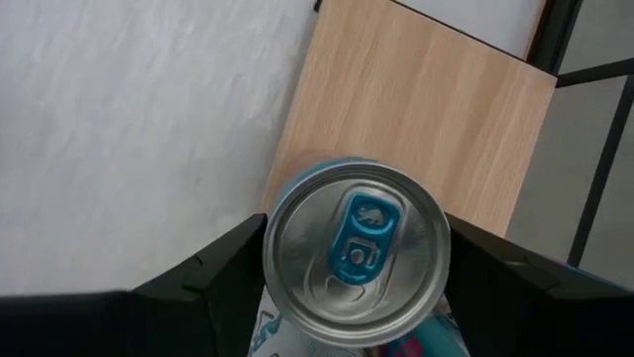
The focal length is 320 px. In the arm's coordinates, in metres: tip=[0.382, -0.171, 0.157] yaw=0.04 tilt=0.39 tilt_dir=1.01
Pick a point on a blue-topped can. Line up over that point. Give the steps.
Blue-topped can: at (358, 252)
Where the gripper would land: (347, 233)
Gap right in the picture ≈ -0.004 m
Gap up in the picture ≈ -0.001 m
Picture right, in the arm's axes = (cos(yaw), sin(yaw)) = (cos(0.04), sin(0.04)) = (0.999, 0.040)
Picture up, in the arm's axes = (-sin(yaw), cos(yaw)) = (-0.040, 0.999)
Move = gap right × picture right + gap up × picture up = -0.004 × (0.999, 0.040) + (-0.001) × (-0.040, 0.999) = (-0.004, -0.001) m
New position = tip + move = (0.382, -0.171) + (-0.004, -0.001) = (0.378, -0.172) m
Length of the move = √((-0.004)² + (-0.001)²) = 0.004 m
Already lined up (within 0.02 m)? 0.004 < 0.02, so yes
